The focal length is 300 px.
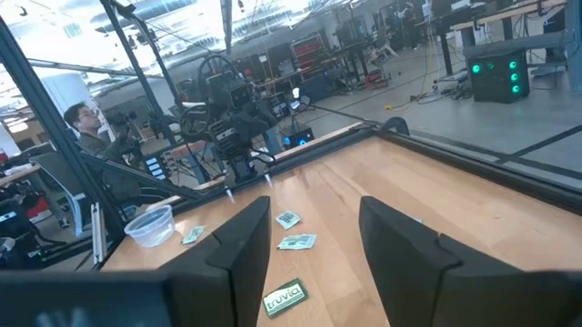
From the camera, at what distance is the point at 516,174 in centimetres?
39.7

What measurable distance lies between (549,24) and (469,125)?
3.449ft

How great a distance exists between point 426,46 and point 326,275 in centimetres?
455.6

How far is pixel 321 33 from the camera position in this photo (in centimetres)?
436.3

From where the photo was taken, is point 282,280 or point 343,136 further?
point 343,136

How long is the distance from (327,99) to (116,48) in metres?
2.955

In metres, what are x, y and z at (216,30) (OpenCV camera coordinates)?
(-0.980, -1.823, 4.036)

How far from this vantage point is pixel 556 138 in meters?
2.013

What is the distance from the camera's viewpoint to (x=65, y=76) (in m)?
3.518

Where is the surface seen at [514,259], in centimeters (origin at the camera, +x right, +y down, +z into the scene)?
(22.6, 9.6, 29.3)

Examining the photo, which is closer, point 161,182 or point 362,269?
point 362,269

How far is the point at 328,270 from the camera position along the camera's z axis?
14.87 inches

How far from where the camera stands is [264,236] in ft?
0.233

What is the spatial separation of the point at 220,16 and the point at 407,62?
109.05 inches

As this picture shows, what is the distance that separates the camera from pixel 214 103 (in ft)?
2.116

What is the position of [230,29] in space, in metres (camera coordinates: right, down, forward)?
(-0.775, -1.795, 3.949)

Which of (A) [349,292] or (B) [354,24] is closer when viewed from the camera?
(A) [349,292]

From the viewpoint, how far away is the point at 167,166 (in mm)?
2001

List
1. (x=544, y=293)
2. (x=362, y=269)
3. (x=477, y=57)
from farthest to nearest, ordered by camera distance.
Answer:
(x=477, y=57) > (x=362, y=269) > (x=544, y=293)

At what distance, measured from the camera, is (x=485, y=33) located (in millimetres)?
3241

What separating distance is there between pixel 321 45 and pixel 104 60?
294.5 centimetres

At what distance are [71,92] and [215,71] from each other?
3815 mm

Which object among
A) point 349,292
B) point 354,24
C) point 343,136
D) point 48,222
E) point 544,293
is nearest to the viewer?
point 544,293
